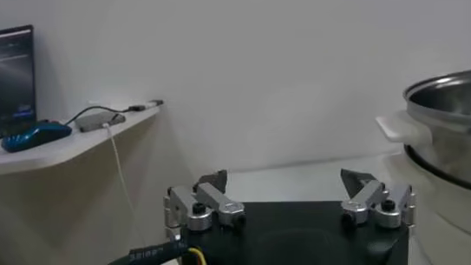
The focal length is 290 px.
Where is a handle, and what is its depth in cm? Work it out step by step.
Pixel: (402, 129)
Opposite edges: (380, 128), (428, 128)
Size in the image = 428 − 380 = 48 px
True size ≈ 5.2 cm
Depth = focal length × true size ÷ size in the image = 290 × 5.2 ÷ 48 = 31.4 cm
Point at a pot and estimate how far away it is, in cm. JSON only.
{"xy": [468, 128], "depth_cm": 25.8}
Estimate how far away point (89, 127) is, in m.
0.532
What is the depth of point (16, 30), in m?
0.697
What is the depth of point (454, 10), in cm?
63.5
